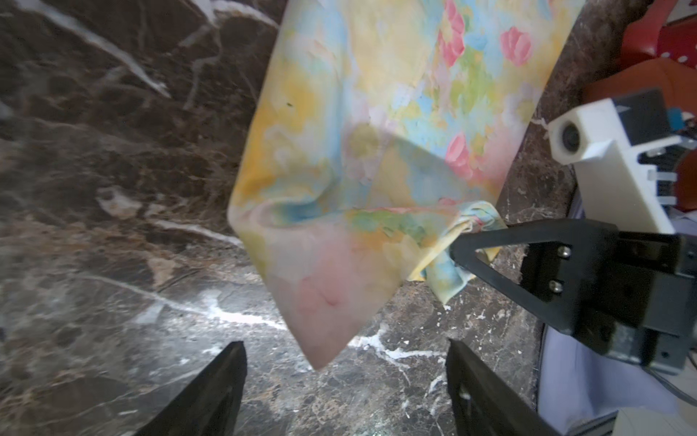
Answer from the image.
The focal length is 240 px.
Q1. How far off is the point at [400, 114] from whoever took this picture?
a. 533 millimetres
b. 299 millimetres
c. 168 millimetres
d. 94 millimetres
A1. c.

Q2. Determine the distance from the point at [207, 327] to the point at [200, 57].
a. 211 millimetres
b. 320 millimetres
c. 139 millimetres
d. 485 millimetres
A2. c.

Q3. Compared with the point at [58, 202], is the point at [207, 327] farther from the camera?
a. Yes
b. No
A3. a.

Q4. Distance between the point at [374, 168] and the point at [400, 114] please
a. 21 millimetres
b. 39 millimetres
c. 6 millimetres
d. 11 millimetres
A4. b.

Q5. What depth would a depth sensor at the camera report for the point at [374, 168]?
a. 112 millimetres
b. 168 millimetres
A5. b.

